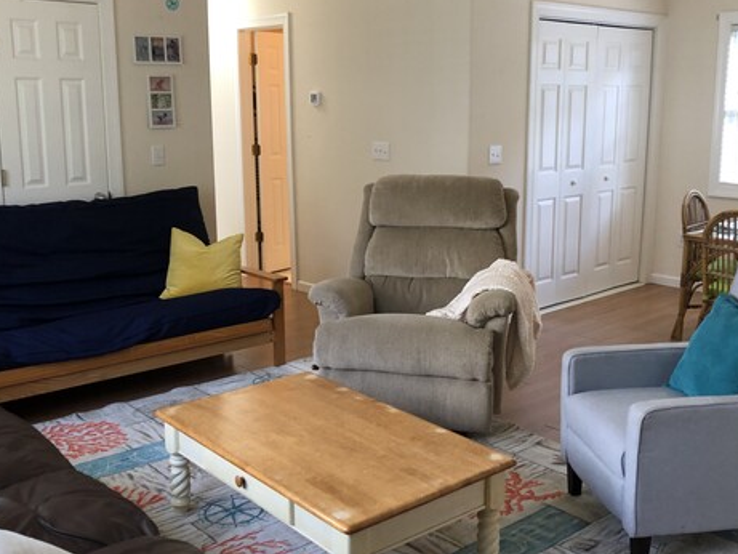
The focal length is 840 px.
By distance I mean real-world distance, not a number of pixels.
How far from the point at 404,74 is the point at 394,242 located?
1538 millimetres

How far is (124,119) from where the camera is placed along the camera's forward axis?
15.7ft

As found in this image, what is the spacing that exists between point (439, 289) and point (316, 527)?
2.06 m

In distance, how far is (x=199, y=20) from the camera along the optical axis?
501 centimetres

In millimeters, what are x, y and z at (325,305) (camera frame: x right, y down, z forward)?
(-198, 129, 3889)

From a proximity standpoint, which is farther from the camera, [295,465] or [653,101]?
[653,101]

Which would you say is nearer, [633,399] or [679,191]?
[633,399]

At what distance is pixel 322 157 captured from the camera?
5.98 meters

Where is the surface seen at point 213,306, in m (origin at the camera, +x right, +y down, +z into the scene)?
(-0.78, 0.15, 4.24)

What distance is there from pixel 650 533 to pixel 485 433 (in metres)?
1.12

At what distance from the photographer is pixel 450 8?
194 inches

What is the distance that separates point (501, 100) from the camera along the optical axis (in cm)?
511

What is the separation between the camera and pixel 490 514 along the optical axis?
2.52 meters

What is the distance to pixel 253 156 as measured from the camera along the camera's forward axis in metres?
6.70

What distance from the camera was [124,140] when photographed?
189 inches

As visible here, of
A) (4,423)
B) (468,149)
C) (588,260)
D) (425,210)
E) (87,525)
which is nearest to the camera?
(87,525)

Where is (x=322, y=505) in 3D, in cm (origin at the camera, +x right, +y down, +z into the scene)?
(-12, 60, 222)

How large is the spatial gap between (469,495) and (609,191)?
4143 millimetres

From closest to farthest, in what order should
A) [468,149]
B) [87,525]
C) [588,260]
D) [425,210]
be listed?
[87,525], [425,210], [468,149], [588,260]

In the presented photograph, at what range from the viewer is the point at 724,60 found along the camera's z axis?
593cm

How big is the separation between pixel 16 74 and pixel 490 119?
2.64m

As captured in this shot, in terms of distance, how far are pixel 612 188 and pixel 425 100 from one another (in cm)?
176
